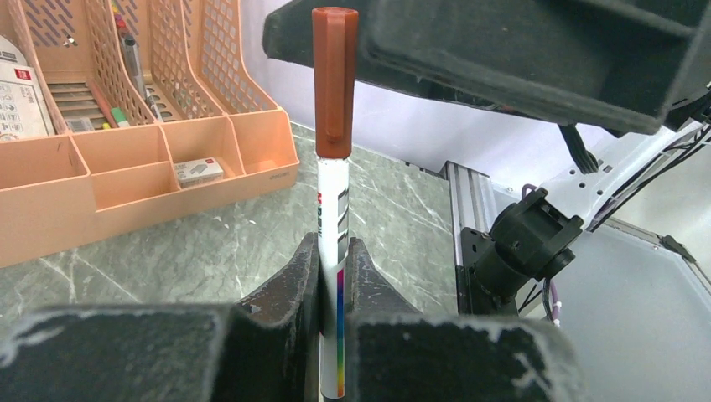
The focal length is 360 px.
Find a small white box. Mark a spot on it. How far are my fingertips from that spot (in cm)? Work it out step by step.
Where the fingertips would meet: pixel (339, 245), depth ≈ 14.9 cm
Small white box: pixel (200, 171), depth ≈ 42.5 cm
Ahead = object depth − fingertip depth = 42.5 − 14.9 = 27.6 cm
Right of the fingertips ≈ -17.5 cm
Down from the fingertips ≈ -5.5 cm
Total distance = √(ahead² + right² + down²) = √(27.6² + (-17.5)² + (-5.5)²) = 33.1 cm
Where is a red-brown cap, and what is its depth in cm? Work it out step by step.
Pixel: (334, 18)
Opposite edges: (314, 83), (354, 83)
Size in pixels = 354 − 314 = 40 px
Actual size ≈ 1.1 cm
Depth = focal length × actual size ÷ size in pixels = 360 × 1.1 ÷ 40 = 9.9 cm
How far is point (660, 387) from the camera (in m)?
0.464
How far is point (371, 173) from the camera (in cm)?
61.0
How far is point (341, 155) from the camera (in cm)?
10.6
